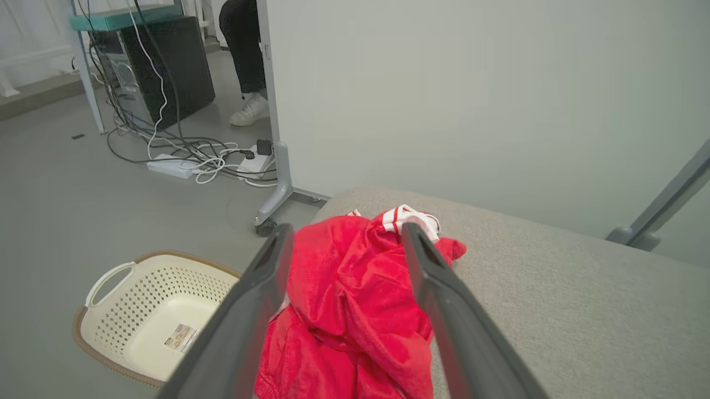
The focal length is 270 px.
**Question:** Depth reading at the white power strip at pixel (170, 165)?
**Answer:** about 1129 mm

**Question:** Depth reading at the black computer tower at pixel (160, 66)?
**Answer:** about 1237 mm

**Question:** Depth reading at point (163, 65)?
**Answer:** about 1246 mm

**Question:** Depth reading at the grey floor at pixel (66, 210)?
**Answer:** about 905 mm

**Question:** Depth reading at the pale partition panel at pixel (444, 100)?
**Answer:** about 605 mm

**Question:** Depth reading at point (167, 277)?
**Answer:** about 643 mm

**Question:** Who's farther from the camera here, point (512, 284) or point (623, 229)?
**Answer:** point (623, 229)

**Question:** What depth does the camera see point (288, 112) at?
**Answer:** about 757 mm

